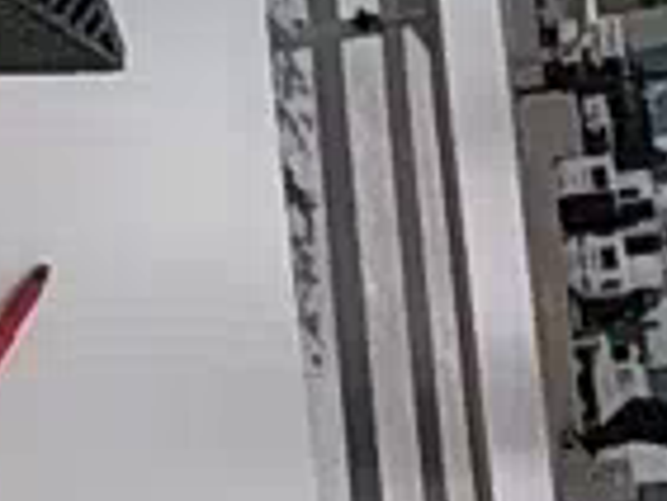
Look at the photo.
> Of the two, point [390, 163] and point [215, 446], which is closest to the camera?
point [215, 446]
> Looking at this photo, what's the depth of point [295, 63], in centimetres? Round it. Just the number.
316
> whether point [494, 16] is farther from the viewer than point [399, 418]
No.
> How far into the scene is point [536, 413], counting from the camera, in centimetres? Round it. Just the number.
171
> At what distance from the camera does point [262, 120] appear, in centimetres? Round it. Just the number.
67
